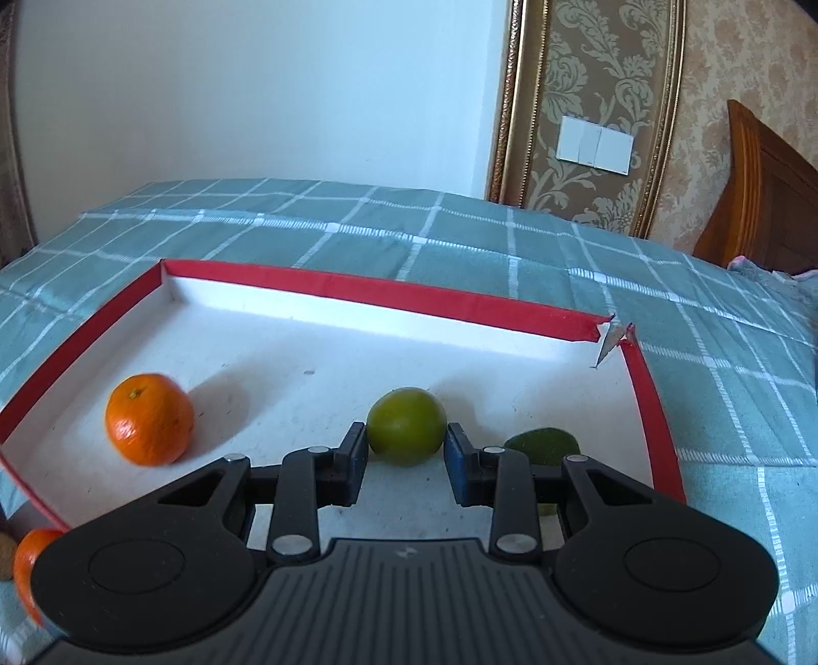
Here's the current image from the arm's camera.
Does the green round fruit measure less than 0.049 metres from side to side? Reply YES or NO.
Answer: YES
Depth reading at the orange? (Unit: metres) No need to be exact. Number only.
Answer: 0.13
The green round fruit or the red box, farther from camera?
Answer: red box
